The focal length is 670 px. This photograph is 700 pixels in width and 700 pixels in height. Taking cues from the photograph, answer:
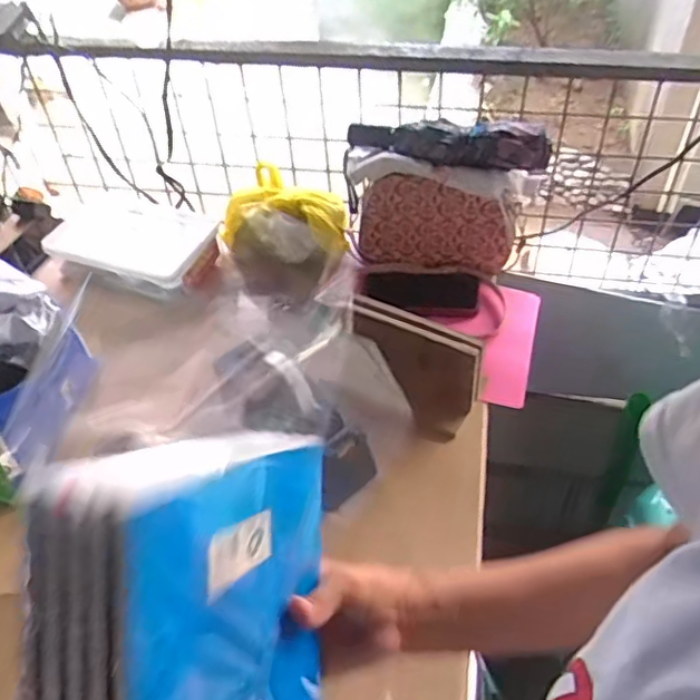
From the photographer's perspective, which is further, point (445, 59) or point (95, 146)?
point (95, 146)

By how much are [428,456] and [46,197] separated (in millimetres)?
880

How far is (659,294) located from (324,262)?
0.573 metres

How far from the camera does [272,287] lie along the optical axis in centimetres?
111.1

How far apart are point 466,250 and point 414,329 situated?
285 mm

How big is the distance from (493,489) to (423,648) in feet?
3.560

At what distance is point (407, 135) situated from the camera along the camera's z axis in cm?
95.9

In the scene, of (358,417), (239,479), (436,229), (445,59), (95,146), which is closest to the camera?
(239,479)

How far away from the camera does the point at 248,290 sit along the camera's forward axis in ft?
3.607

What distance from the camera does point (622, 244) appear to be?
1.112 m

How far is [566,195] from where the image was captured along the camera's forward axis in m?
1.049

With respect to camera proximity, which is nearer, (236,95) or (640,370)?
(236,95)

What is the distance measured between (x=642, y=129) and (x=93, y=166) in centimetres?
89.9

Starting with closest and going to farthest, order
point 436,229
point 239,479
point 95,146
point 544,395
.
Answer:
point 239,479
point 436,229
point 95,146
point 544,395

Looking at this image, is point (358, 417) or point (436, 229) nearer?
point (358, 417)

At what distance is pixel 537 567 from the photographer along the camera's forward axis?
0.464 m

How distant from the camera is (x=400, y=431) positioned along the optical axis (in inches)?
30.88

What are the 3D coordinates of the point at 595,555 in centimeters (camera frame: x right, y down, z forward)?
(17.0, 14.2, 46.1)

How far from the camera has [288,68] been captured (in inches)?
38.51

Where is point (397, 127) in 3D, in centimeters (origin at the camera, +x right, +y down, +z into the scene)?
(7.0, -32.6, 97.7)

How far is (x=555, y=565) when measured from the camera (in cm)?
46.3

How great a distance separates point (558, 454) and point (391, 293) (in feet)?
1.917

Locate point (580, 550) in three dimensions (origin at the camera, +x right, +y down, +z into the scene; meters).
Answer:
(0.162, 0.141, 0.468)
